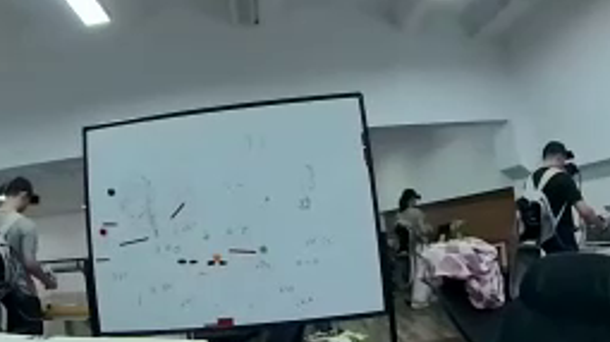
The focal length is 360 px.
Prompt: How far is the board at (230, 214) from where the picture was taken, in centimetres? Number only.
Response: 144.3

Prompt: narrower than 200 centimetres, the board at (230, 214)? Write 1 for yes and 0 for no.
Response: 1

